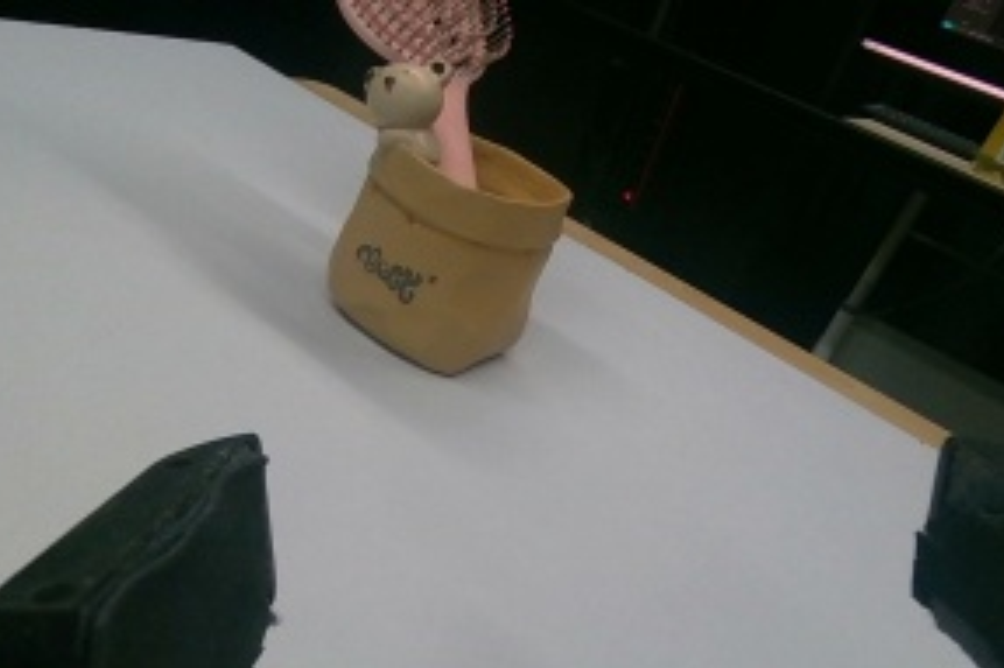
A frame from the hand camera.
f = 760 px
(1) To pick up the small tan pouch, how wide is it across?
Solution: In reality, the small tan pouch is 7.6 centimeters wide.
(2) Checking: how far is the small tan pouch from my camera right now?
Solution: The depth at the small tan pouch is 27.9 centimeters.
